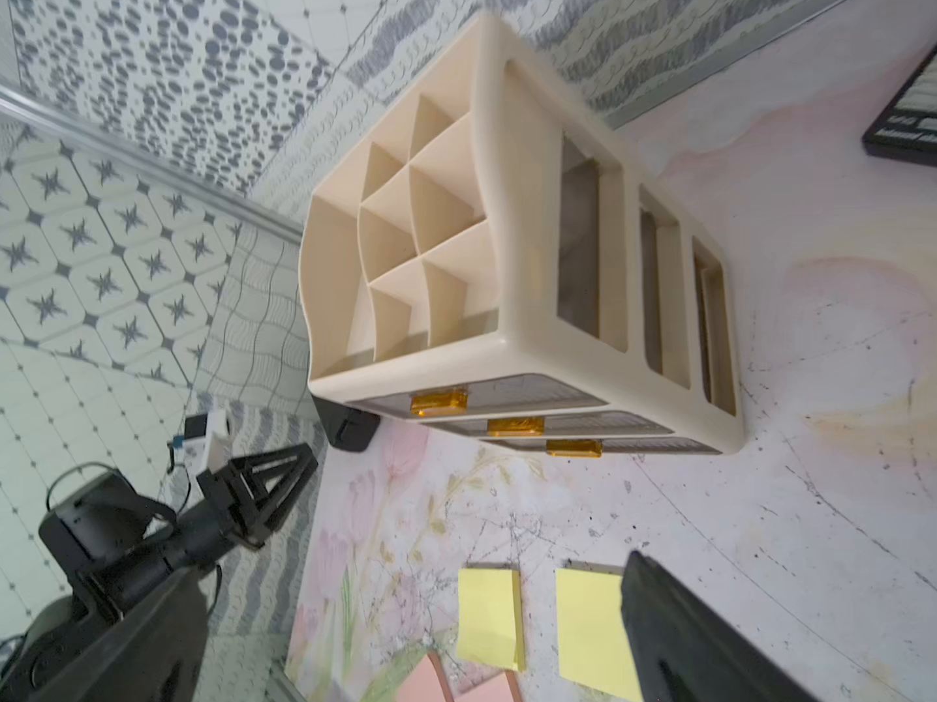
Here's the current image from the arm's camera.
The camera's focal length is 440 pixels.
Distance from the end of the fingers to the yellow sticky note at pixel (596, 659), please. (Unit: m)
0.349 meters
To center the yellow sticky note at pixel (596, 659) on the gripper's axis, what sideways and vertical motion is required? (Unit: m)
right 0.147 meters, down 0.281 meters
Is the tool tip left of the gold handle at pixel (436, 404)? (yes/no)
yes
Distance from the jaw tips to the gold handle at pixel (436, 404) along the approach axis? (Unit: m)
0.164 meters
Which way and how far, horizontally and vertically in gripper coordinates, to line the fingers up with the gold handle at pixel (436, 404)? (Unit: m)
right 0.014 meters, down 0.067 meters
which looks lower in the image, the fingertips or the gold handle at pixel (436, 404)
the fingertips
